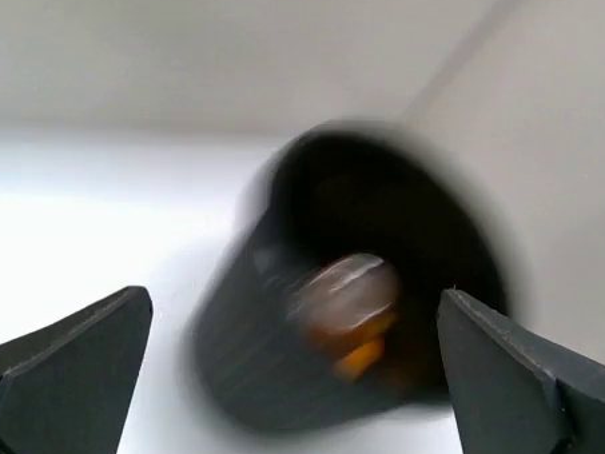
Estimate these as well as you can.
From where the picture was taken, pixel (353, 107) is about 809 mm away.
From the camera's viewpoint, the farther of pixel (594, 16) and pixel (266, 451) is pixel (594, 16).
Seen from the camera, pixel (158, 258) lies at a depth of 598 mm.
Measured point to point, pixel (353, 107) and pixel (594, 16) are 337 mm apart.
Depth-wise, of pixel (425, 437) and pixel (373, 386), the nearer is pixel (373, 386).
